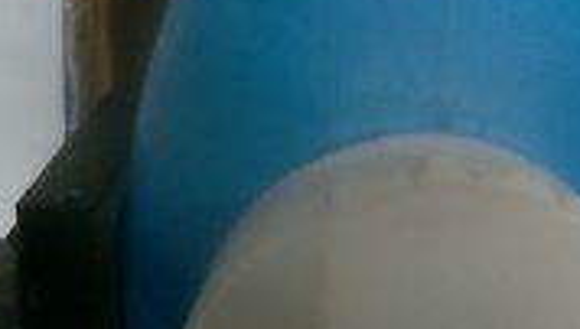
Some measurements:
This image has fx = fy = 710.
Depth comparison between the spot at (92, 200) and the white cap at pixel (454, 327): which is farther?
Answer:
The spot at (92, 200).
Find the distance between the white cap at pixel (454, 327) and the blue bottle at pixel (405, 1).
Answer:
3.2 centimeters.
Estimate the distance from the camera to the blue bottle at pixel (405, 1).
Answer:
6.7 centimeters.
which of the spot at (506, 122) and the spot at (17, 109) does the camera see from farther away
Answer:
The spot at (17, 109).
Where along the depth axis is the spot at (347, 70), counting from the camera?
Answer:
6.7 centimeters.
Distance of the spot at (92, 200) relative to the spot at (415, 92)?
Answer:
3.5 centimeters.
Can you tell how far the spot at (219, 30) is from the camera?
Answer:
7.2 centimeters.
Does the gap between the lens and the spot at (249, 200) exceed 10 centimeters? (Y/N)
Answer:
N.
